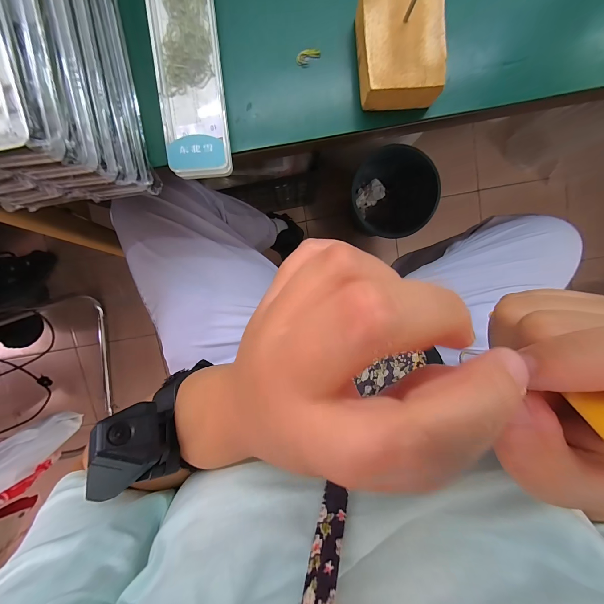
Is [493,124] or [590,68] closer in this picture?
[590,68]

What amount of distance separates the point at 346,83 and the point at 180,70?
15.7 cm

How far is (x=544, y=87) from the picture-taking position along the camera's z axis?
2.242ft

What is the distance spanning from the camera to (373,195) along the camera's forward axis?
34.44 inches

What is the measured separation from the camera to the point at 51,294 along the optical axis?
1.041 metres

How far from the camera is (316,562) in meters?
0.118

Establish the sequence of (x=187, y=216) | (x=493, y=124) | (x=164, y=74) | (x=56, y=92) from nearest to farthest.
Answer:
(x=56, y=92) → (x=164, y=74) → (x=187, y=216) → (x=493, y=124)

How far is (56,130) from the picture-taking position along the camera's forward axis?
0.172 m

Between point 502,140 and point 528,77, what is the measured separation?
210mm

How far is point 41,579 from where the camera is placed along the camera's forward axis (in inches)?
5.47

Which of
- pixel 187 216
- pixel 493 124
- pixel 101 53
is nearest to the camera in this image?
pixel 101 53

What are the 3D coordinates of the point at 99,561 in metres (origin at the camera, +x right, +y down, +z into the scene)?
(-0.115, 0.148, 0.151)

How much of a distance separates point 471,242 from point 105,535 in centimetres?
55.7

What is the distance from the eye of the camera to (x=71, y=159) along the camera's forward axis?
0.183 meters

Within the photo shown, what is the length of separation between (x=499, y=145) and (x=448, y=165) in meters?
0.159

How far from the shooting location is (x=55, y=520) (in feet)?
0.625

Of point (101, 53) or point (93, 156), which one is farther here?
point (101, 53)

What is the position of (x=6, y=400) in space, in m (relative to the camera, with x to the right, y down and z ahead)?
(-1.278, 0.426, 1.138)

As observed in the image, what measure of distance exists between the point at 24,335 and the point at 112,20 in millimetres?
1239

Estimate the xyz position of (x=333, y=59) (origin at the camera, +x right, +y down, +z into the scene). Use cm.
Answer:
(3.0, -23.5, 25.5)

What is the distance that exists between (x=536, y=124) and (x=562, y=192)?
239 millimetres

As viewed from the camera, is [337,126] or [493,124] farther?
[493,124]

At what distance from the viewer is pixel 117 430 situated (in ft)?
0.446
